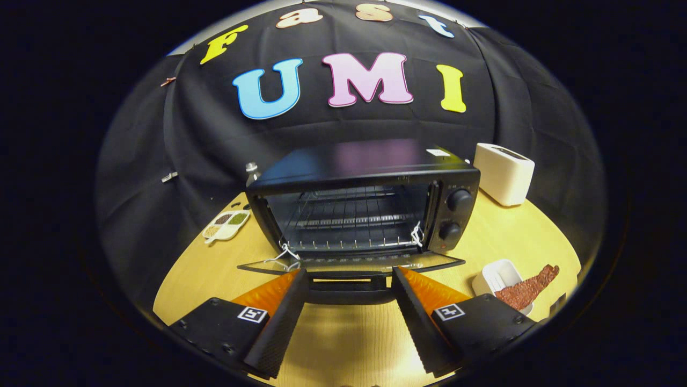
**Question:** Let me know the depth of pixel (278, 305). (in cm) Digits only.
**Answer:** 8.2

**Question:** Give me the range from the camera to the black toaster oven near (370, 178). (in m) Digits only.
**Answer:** 0.191

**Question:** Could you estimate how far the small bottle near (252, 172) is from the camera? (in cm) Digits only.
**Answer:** 36.1

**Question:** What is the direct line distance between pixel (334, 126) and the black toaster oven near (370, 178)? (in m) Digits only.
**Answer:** 0.549

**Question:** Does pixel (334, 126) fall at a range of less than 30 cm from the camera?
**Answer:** no

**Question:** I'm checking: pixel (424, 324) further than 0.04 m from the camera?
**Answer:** yes

